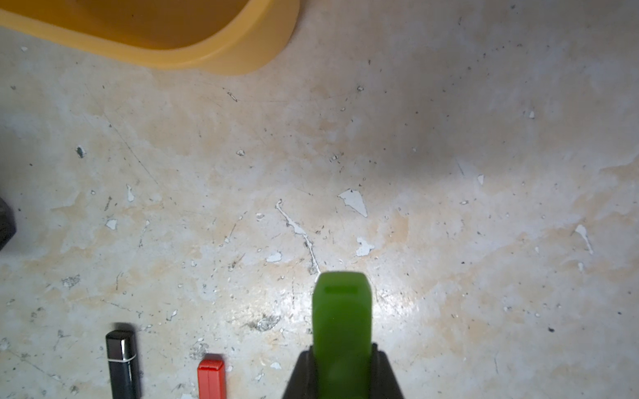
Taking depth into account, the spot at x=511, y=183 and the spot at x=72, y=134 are 0.273m apart.
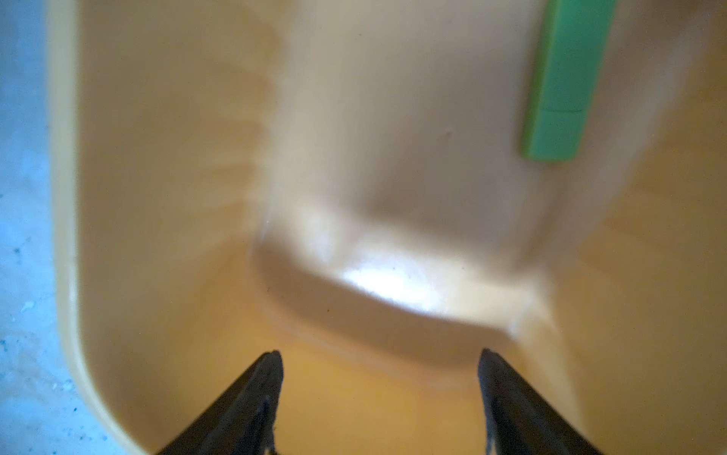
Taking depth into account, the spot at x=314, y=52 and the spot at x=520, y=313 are 0.145m apart.
